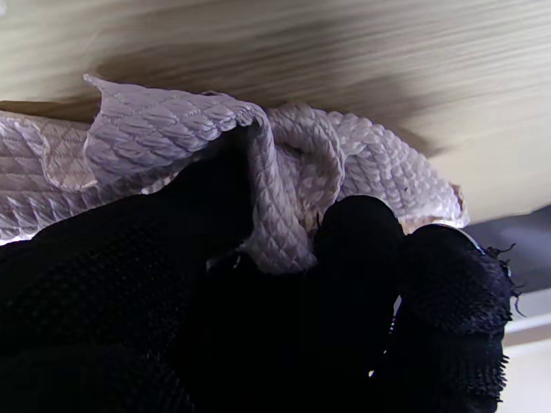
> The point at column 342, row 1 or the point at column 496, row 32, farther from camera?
The more distant is the point at column 496, row 32.
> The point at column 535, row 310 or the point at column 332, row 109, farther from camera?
The more distant is the point at column 535, row 310.
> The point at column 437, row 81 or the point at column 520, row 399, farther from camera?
The more distant is the point at column 520, row 399.
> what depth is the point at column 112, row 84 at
Roughly 0.064 metres from the viewpoint.
